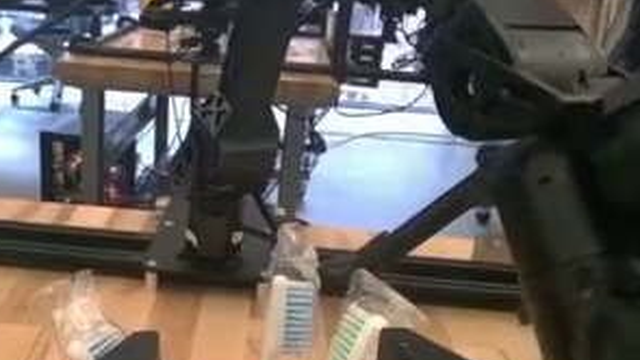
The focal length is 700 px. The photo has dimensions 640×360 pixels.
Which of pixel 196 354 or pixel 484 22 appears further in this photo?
pixel 196 354

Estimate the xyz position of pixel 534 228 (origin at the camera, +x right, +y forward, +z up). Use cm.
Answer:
(9.3, 32.6, -2.2)

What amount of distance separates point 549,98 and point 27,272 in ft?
1.710

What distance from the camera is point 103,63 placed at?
6.233 feet

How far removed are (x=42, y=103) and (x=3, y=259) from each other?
12.654 ft

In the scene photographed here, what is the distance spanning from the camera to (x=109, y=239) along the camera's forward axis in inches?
27.96

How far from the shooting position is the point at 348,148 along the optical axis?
4.095 meters

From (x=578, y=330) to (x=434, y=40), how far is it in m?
0.155

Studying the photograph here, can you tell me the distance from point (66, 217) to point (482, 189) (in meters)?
0.541

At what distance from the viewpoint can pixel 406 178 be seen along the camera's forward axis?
11.933ft

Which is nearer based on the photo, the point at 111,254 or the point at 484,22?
the point at 484,22

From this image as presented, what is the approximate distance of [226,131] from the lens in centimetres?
60.6

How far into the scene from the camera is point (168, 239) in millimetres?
694

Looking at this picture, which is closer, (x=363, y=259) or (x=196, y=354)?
(x=196, y=354)

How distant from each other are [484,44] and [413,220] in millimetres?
353

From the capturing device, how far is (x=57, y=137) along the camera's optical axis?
2.509 meters

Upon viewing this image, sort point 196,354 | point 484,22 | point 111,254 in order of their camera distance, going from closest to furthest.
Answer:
point 484,22 < point 196,354 < point 111,254

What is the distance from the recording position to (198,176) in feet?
2.086

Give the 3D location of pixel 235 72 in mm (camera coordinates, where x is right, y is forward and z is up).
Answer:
(-71, 581, 87)

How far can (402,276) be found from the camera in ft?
2.326

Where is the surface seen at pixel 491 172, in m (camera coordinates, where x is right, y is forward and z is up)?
(0.081, 0.358, 0.003)

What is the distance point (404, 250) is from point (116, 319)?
0.281 meters

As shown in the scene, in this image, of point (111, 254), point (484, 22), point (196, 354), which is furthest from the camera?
point (111, 254)
